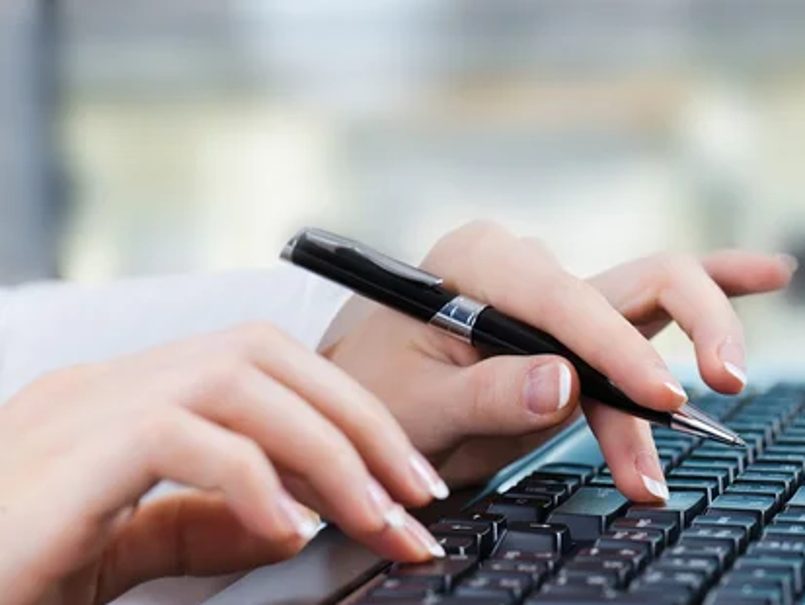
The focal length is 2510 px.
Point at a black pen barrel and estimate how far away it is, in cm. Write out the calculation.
Pixel: (546, 344)
Edge pixels: (476, 317), (669, 422)
Apparent size = sqrt((669 - 476)**2 + (422 - 317)**2) = 220 px
Actual size ~ 5.9 cm
Depth = focal length * actual size / apparent size = 2510 * 5.9 / 220 = 67.3 cm
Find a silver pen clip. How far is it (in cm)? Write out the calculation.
Pixel: (363, 252)
Edge pixels: (293, 237), (441, 280)
Apparent size = sqrt((441 - 293)**2 + (280 - 237)**2) = 154 px
Actual size ~ 4.2 cm
Depth = focal length * actual size / apparent size = 2510 * 4.2 / 154 = 68.5 cm
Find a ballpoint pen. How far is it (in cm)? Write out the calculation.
Pixel: (472, 321)
Edge pixels: (293, 239), (741, 445)
Apparent size = sqrt((741 - 293)**2 + (445 - 239)**2) = 493 px
Actual size ~ 13.4 cm
Depth = focal length * actual size / apparent size = 2510 * 13.4 / 493 = 68.2 cm
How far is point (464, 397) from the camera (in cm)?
68.5
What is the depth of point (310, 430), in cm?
55.3
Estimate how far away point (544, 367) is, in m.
0.647
